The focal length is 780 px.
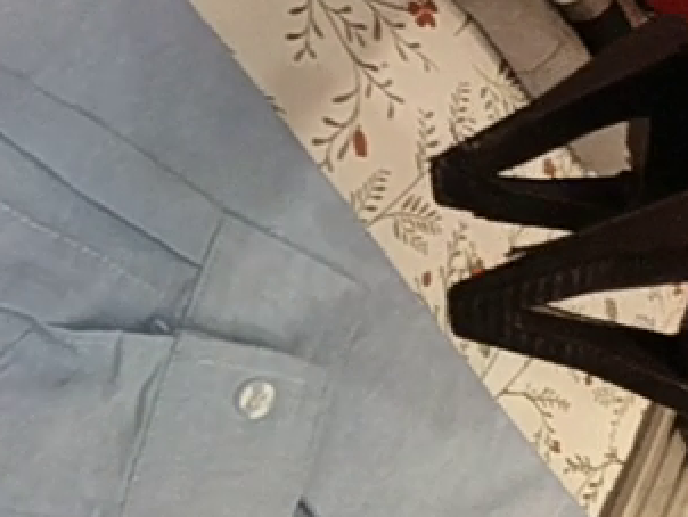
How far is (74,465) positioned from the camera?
0.676 ft

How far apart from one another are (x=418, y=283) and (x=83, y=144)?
5.73 inches

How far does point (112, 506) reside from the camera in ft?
0.693

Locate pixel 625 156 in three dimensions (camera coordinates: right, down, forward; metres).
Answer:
(0.145, -0.052, 0.380)

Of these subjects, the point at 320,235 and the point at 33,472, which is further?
the point at 320,235

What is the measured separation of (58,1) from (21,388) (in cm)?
11.7

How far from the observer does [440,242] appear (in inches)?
12.62

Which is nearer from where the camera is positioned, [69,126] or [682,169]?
[682,169]

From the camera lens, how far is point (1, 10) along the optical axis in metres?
0.206

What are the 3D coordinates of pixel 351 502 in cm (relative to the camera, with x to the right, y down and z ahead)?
(0.4, 8.5, 26.3)

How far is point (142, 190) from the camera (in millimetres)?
231

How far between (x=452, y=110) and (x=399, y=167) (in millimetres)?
45

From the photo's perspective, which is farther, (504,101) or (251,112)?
(504,101)

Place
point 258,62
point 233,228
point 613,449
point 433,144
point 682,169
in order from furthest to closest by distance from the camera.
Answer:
point 613,449 → point 433,144 → point 258,62 → point 233,228 → point 682,169

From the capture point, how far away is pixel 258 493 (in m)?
0.239

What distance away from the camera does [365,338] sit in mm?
273

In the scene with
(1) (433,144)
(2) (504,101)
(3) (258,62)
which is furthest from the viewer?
(2) (504,101)

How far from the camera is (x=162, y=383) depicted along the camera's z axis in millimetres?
221

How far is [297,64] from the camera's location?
0.283 m

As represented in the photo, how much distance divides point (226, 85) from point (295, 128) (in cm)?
3.6

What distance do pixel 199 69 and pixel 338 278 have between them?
0.086 metres

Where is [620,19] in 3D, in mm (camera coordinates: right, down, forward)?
(136, -114, 350)

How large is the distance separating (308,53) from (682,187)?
0.149m
